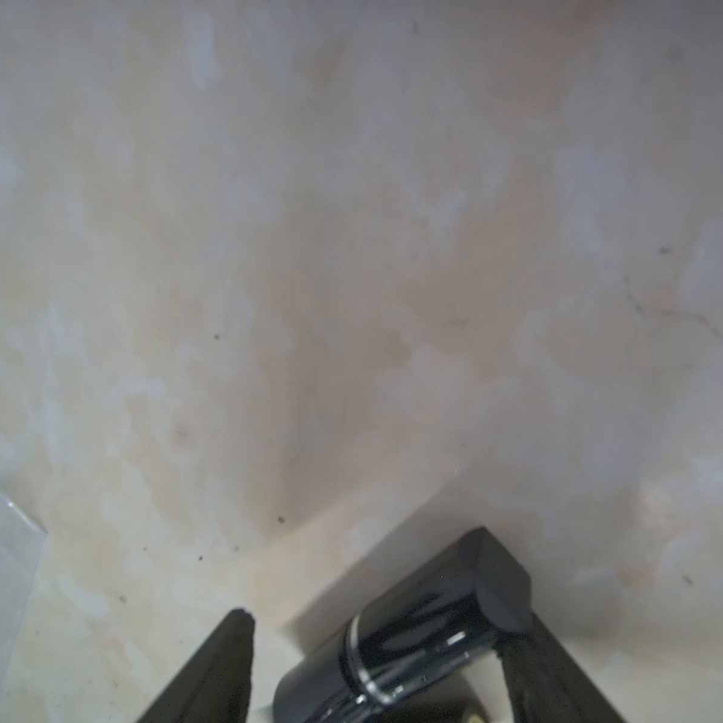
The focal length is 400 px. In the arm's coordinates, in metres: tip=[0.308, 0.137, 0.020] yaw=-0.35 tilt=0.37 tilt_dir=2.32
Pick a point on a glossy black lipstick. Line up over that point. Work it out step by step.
Glossy black lipstick: at (435, 600)
Going straight down, the gripper lands at: (378, 617)
Offset right in the picture ~ 0.014 m
Offset up in the picture ~ 0.014 m
Picture right, in the arm's axes = (cos(yaw), sin(yaw)) = (cos(-0.35), sin(-0.35)) = (0.939, -0.343)
Picture up, in the arm's axes = (-sin(yaw), cos(yaw)) = (0.343, 0.939)
Move = offset right * picture right + offset up * picture up = 0.014 * (0.939, -0.343) + 0.014 * (0.343, 0.939) = (0.018, 0.008) m
Goal = tip + move = (0.308, 0.137) + (0.018, 0.008) = (0.326, 0.145) m
Length of the move = sqrt(0.018**2 + 0.008**2) = 0.01970 m
Already lined up (within 0.02 m)? 0.01970 < 0.02, so yes
